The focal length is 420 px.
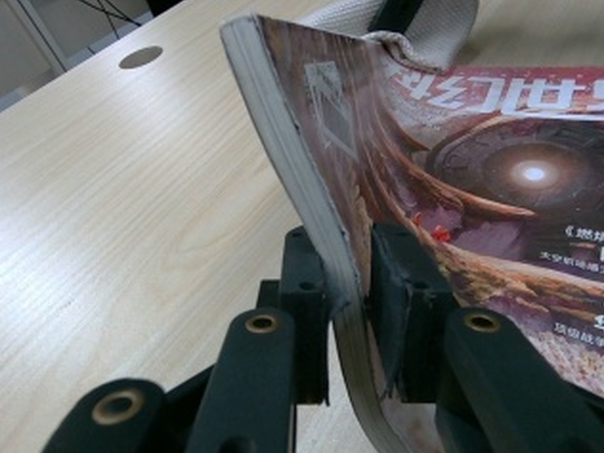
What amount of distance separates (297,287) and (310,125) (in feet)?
0.134

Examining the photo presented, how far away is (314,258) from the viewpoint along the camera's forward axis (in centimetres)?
8.9

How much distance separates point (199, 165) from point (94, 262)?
91 millimetres

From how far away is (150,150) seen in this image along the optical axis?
313 mm

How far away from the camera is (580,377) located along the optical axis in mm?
133

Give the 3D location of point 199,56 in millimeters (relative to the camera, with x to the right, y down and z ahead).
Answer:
(-101, -169, 413)

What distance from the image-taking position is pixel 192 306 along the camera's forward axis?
0.204 metres

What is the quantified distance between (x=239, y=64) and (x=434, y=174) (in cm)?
15.5

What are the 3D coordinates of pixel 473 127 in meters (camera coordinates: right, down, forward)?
(0.099, -0.057, 0.236)

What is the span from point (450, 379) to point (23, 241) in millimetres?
288

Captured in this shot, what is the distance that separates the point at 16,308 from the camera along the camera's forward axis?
0.759ft

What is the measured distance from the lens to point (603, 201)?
0.595 ft

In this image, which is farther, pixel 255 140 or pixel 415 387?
pixel 255 140

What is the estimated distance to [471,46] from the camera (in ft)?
1.025

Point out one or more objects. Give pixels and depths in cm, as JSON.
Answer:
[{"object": "magazine", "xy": [520, 171], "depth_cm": 20.5}]

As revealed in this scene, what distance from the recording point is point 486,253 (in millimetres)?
180

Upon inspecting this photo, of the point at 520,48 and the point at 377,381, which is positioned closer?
the point at 377,381
